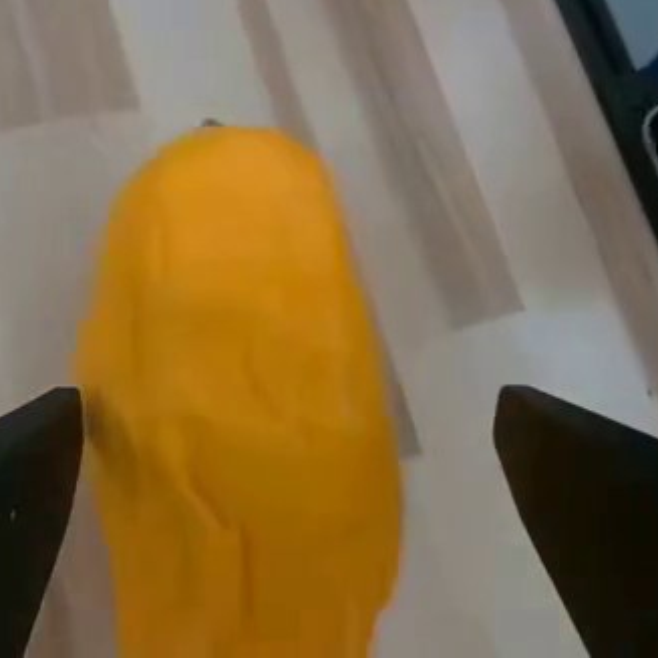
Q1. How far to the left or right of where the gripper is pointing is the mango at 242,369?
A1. Left: 10 mm.

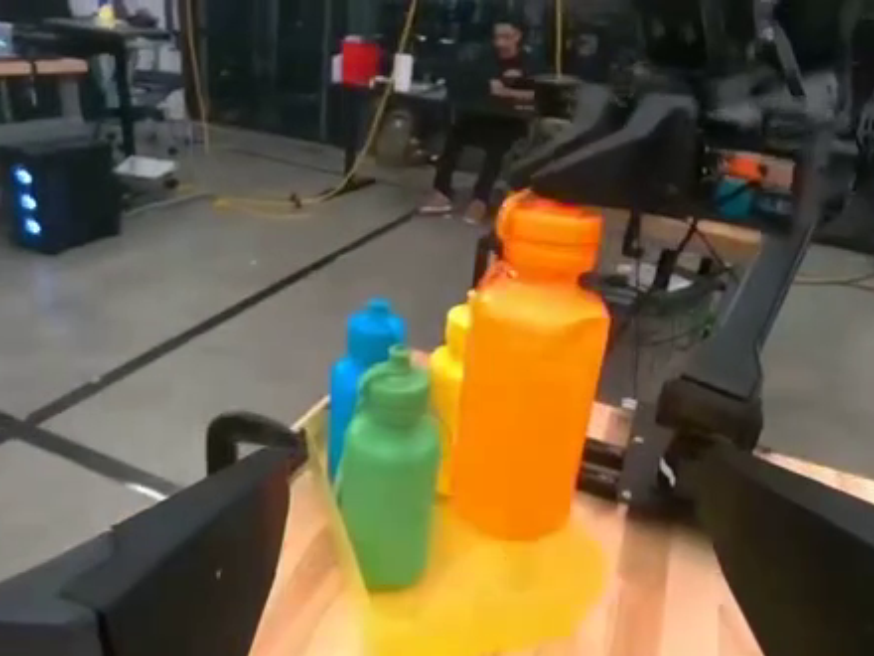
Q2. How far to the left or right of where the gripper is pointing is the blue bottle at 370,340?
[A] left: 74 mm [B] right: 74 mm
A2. [A]

